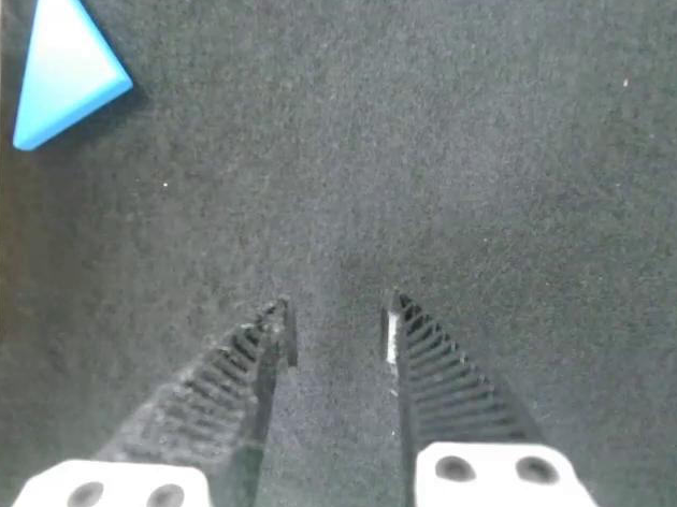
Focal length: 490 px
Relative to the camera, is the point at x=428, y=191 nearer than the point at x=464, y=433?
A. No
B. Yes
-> A
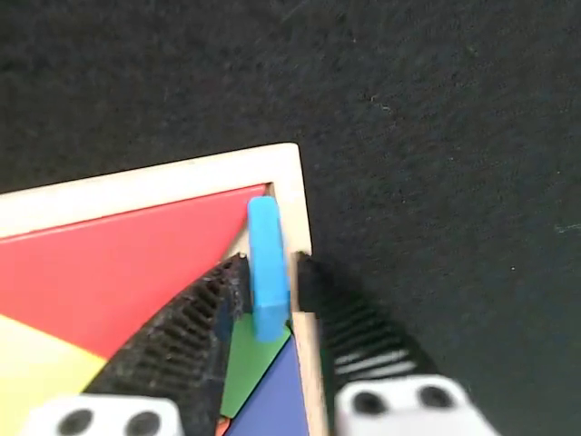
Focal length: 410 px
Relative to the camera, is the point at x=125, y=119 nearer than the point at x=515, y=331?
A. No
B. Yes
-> B
